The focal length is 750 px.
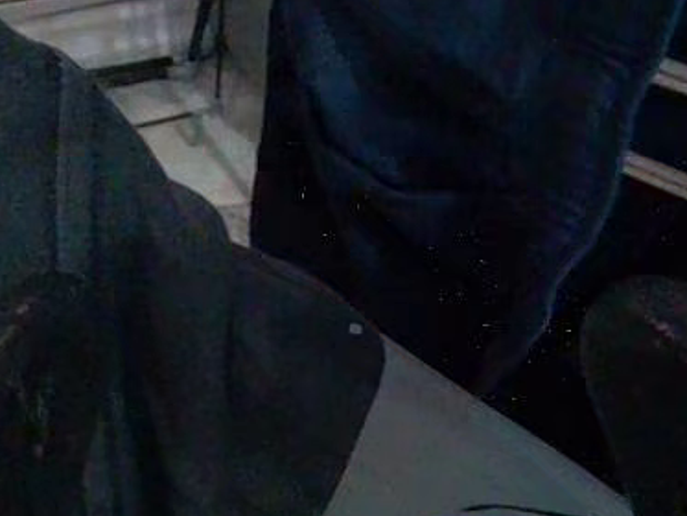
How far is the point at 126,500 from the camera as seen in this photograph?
0.163 meters

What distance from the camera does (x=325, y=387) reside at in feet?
0.545

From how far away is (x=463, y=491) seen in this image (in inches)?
7.00

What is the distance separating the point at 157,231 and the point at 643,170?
0.208 m

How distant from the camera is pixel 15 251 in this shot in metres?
0.128

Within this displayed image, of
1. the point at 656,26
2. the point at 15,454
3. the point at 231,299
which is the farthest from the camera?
the point at 656,26

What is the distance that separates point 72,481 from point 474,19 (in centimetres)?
23.9

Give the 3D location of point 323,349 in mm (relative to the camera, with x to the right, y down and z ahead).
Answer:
(-5, 20, 162)

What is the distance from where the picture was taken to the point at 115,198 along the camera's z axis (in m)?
0.134

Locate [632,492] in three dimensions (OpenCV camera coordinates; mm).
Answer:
(34, 28, 90)

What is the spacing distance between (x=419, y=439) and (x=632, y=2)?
6.39 inches

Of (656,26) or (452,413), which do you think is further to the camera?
(656,26)

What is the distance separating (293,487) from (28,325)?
121 mm

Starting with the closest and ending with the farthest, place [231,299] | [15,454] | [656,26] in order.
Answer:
1. [15,454]
2. [231,299]
3. [656,26]

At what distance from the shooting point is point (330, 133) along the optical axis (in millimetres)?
317

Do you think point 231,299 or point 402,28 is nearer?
point 231,299

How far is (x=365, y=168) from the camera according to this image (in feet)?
1.058

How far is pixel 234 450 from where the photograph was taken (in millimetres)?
176

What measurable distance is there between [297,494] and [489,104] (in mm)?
166

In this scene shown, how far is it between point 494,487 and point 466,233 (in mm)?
160

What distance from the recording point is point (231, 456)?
0.579ft

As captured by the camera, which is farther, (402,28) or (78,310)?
(402,28)

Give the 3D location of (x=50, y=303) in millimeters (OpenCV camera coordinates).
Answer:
(-33, 5, 82)
